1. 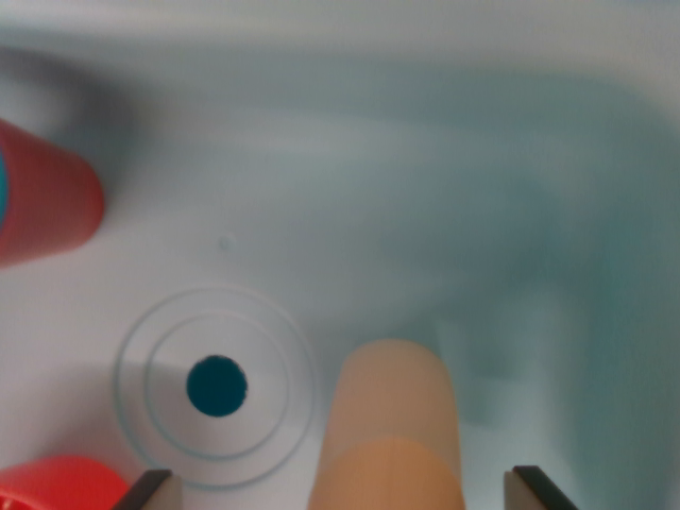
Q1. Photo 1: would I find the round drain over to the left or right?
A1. left

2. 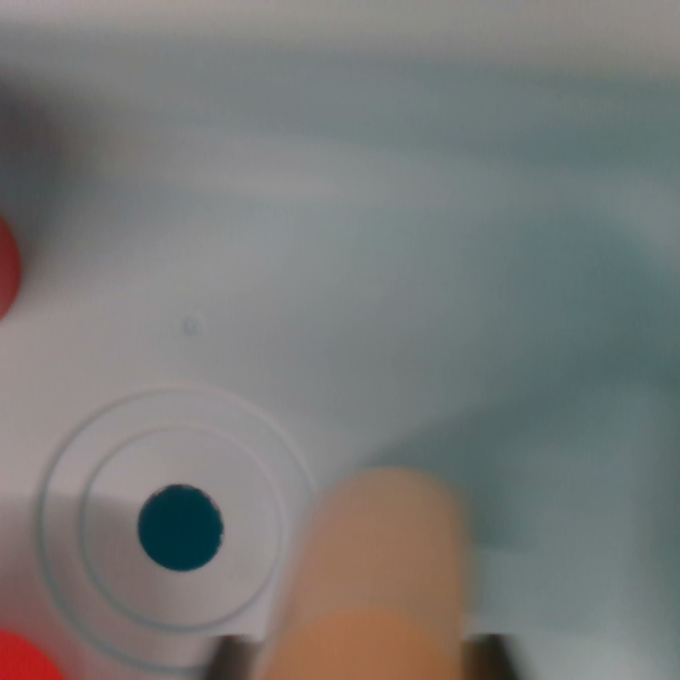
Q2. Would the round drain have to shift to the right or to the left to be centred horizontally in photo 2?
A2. right

